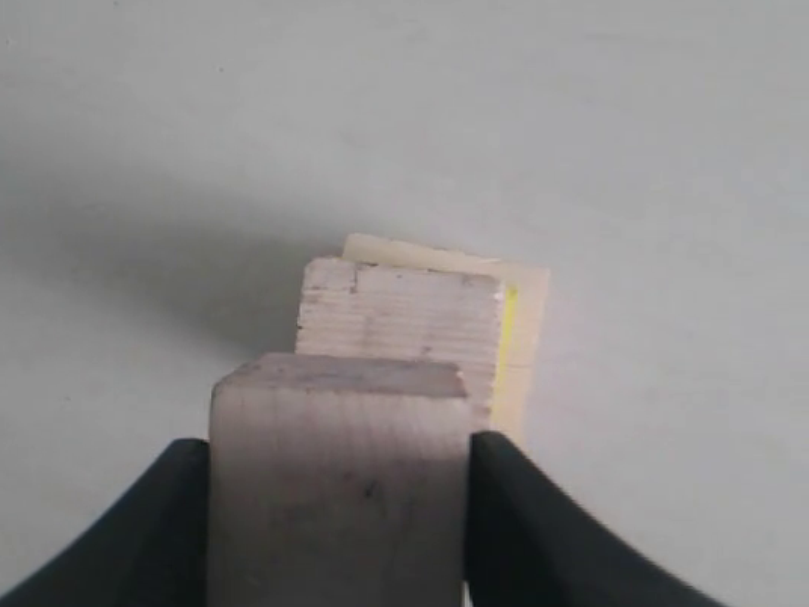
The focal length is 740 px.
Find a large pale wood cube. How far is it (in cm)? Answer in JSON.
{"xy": [338, 456], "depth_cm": 11.0}
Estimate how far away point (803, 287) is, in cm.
33.5
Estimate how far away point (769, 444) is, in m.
0.335
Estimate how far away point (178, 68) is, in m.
0.406
